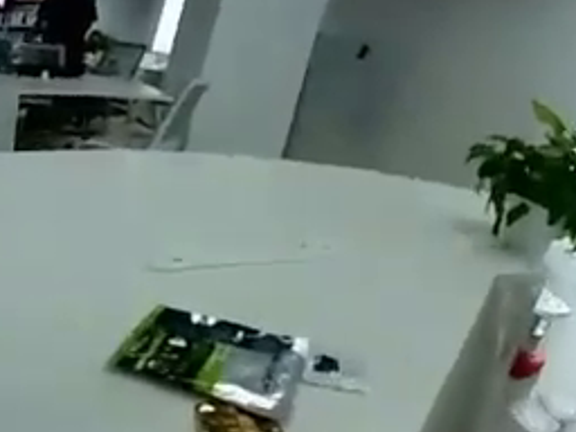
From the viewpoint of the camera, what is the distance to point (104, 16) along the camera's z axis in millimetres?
5514

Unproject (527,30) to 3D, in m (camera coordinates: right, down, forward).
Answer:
(1.395, -1.234, 2.532)

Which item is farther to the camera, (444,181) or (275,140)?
(275,140)

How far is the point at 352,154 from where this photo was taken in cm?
366.8

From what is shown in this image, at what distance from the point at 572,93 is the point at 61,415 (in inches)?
110.13

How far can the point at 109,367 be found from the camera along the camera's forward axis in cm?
36.3

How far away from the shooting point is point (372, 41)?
356.2 cm

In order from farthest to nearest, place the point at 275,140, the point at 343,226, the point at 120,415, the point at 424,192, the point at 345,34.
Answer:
1. the point at 345,34
2. the point at 275,140
3. the point at 424,192
4. the point at 343,226
5. the point at 120,415

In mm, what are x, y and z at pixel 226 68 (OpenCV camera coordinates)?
(-404, -946, 2918)

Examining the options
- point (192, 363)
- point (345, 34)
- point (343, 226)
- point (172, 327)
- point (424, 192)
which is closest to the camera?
point (192, 363)

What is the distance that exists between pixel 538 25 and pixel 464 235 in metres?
2.208

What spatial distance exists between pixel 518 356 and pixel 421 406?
0.567 feet

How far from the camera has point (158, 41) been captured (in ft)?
18.981

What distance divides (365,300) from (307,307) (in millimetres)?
93

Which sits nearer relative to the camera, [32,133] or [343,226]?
[343,226]

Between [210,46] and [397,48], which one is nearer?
[210,46]

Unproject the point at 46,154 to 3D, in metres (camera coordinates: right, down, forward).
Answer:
(-0.529, -0.161, 0.950)

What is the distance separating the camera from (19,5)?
12.461 ft

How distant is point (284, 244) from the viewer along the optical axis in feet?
2.317

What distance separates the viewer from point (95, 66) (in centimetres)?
353.6

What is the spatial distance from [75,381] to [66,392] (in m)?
0.016

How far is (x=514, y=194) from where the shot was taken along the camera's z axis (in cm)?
101.1

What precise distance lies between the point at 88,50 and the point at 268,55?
1779 millimetres
